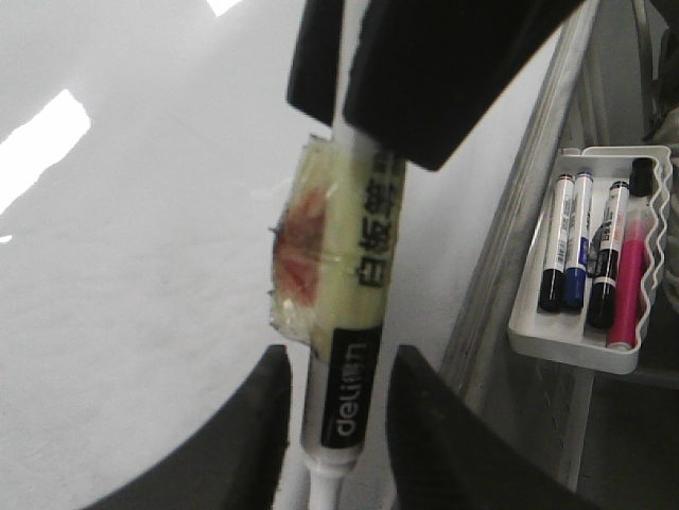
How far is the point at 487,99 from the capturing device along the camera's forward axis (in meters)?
0.09

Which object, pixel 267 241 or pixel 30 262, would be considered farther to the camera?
pixel 267 241

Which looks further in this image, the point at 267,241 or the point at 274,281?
the point at 267,241

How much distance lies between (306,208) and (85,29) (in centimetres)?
16.2

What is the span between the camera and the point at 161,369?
16.7 centimetres

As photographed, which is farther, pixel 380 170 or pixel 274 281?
pixel 274 281

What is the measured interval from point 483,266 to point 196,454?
183 millimetres

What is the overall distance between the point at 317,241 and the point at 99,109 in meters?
0.14

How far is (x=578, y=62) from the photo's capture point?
13.28 inches

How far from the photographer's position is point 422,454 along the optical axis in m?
0.08

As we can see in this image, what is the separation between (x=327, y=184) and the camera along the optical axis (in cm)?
10.5

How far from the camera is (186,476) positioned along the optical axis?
0.217 ft

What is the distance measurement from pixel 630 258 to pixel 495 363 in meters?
0.24

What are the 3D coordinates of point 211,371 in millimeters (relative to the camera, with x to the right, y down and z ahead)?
(-42, 45, 172)

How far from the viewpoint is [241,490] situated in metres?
0.06

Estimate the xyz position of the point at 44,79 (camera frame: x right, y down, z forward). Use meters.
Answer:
(-0.111, -0.058, 0.199)

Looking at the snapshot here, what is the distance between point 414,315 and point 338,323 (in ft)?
0.36

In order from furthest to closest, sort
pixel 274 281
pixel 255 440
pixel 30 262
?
1. pixel 30 262
2. pixel 274 281
3. pixel 255 440

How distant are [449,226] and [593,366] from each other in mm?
197

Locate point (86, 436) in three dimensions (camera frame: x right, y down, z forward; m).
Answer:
(-0.073, 0.058, 0.152)

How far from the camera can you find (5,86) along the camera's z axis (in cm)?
19.1

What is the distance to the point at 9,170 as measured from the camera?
0.585ft

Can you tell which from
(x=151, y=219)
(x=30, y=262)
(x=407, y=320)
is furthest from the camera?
(x=407, y=320)
